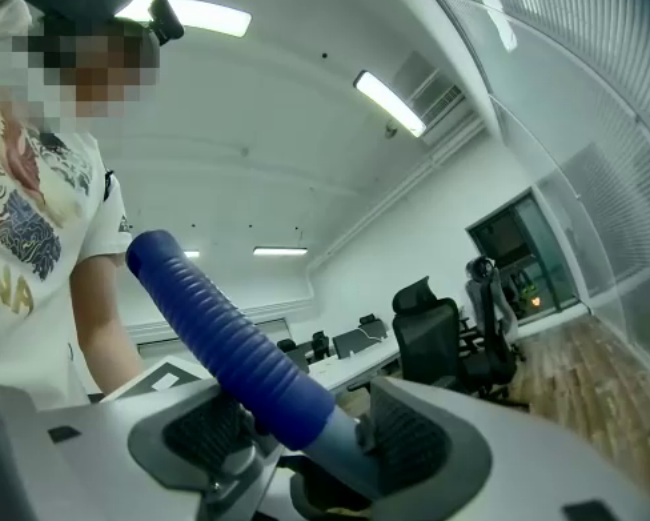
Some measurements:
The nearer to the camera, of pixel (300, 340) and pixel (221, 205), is pixel (221, 205).
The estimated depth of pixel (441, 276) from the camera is 3.2 m.
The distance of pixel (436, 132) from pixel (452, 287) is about 2.4 m.
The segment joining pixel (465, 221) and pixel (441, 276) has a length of 1.0 m.
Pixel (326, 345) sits 4.4 m from the camera.
